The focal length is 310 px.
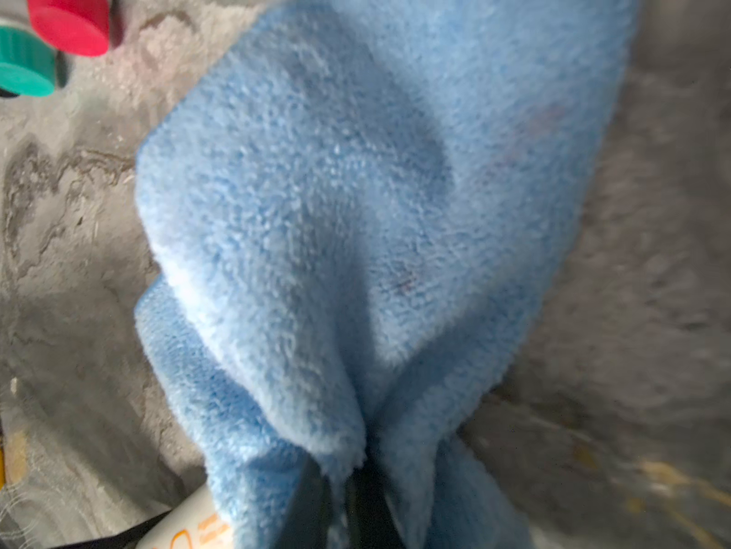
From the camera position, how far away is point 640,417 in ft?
0.254

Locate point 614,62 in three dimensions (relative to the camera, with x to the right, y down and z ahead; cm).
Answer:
(5.2, -4.1, 6.8)

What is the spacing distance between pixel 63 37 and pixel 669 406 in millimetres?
247

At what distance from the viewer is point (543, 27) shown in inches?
2.60

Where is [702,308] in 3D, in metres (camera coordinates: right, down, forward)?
(0.071, 0.007, 0.071)

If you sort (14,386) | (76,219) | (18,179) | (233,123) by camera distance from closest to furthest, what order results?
1. (233,123)
2. (76,219)
3. (18,179)
4. (14,386)

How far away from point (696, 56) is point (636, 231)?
0.033m

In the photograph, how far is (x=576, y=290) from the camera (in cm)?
7.9

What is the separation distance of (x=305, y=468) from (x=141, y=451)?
16.2cm

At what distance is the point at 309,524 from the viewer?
0.205 ft

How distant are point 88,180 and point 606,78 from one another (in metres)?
0.235

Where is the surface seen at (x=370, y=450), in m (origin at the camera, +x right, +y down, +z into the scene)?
(0.001, 0.044, 0.084)

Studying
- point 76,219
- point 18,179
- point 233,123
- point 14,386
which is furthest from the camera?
point 14,386

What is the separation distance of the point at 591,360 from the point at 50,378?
1.127 feet

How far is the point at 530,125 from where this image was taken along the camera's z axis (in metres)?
0.071

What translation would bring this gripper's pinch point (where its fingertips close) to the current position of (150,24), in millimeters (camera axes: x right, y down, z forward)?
(-89, -154, 33)

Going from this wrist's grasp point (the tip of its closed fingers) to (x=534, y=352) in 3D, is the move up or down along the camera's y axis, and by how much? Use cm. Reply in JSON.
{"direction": "up", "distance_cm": 3.0}

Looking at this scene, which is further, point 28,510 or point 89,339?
point 28,510

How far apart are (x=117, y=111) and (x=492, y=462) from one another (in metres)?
0.214

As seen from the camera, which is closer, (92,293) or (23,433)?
(92,293)

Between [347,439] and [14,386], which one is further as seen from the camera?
[14,386]

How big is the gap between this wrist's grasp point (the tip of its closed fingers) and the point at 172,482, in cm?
13.5

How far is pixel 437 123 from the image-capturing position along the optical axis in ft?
0.225

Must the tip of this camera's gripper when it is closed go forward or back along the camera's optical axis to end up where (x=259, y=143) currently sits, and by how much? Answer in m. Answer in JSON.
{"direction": "back", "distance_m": 0.035}

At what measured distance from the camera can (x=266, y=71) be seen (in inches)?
2.38

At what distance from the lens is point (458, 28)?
6.4 cm

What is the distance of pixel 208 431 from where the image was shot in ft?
0.315
